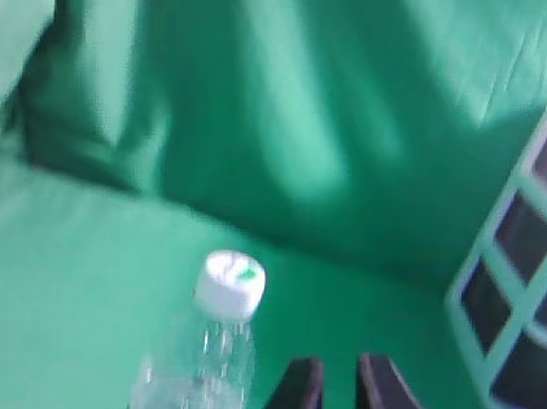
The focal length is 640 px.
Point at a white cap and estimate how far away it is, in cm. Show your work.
Position in the image: (232, 278)
Opposite edges: (220, 317), (241, 253)
Size in the image = sqrt((241 - 220)**2 + (317 - 253)**2) = 67 px
True size ~ 3.5 cm
Distance = focal length * true size / size in the image = 640 * 3.5 / 67 = 33.4 cm
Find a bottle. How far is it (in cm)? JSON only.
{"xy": [189, 394], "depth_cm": 32.9}
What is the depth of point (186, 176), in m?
0.750
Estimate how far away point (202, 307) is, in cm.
31.4
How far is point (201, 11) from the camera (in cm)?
65.7
